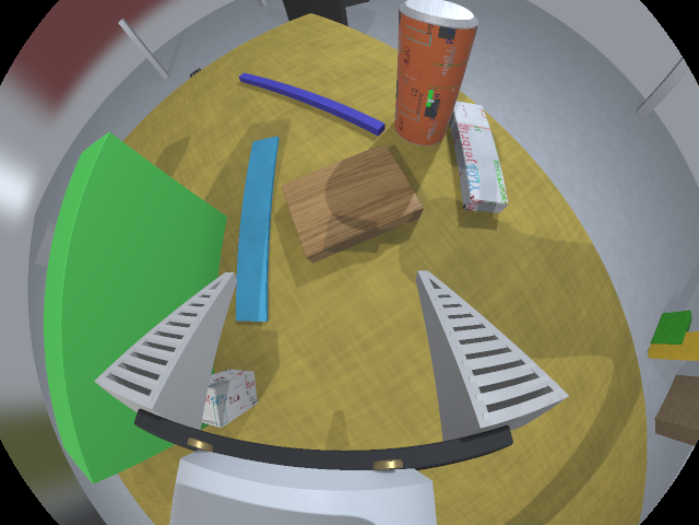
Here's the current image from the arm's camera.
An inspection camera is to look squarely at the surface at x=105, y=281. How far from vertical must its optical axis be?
90°
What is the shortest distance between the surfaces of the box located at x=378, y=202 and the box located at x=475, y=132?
4.2 centimetres
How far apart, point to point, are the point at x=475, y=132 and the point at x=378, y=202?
12.5 centimetres
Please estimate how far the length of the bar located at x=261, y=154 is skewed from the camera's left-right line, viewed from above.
88°
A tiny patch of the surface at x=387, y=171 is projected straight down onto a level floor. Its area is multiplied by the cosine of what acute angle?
0°
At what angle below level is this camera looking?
77°
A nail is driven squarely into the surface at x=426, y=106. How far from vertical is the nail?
90°
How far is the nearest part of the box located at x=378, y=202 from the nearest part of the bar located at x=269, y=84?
2.9 centimetres
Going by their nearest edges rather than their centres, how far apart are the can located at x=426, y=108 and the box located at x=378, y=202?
2.9 centimetres
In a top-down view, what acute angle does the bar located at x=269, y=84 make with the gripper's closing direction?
39°
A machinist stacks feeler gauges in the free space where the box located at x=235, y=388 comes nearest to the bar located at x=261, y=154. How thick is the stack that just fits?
4.5 centimetres
